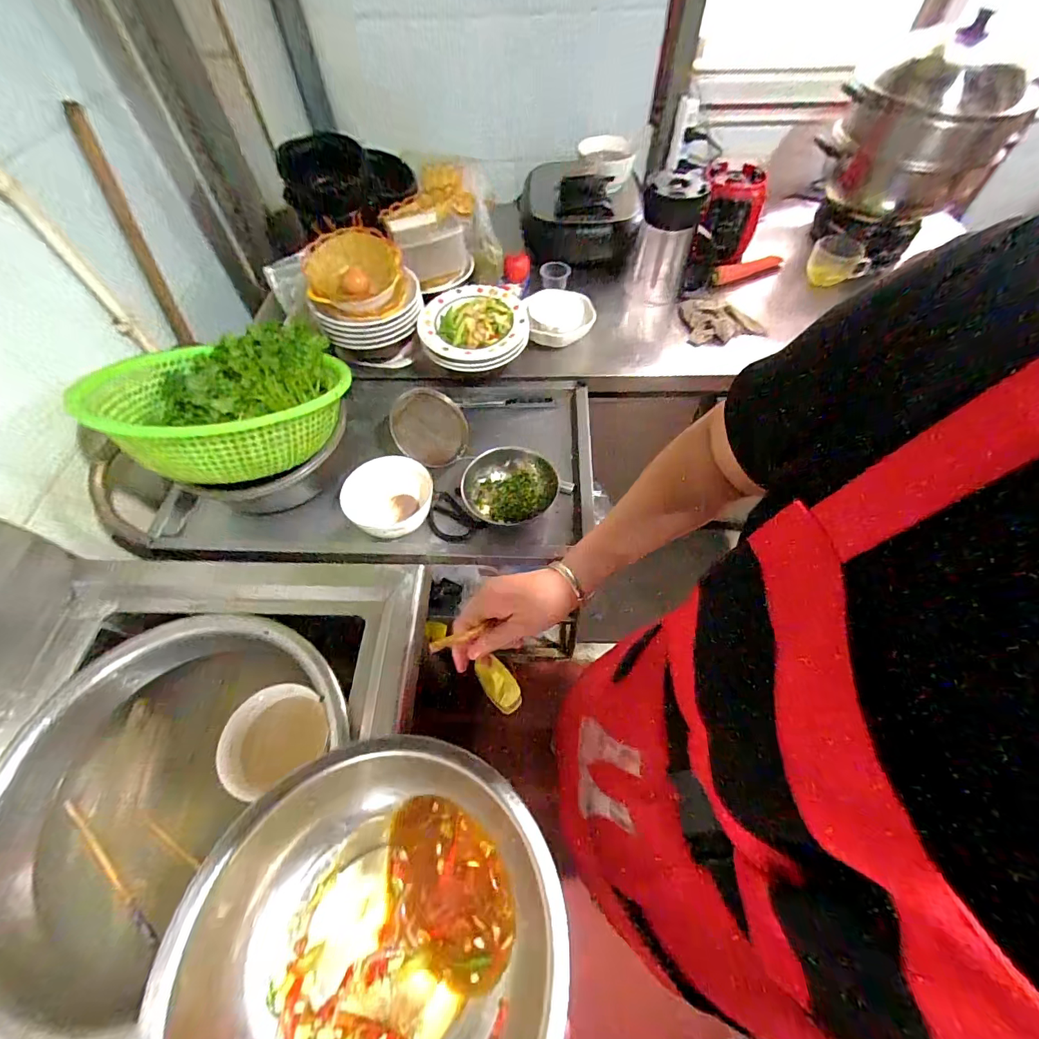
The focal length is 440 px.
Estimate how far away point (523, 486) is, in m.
0.767
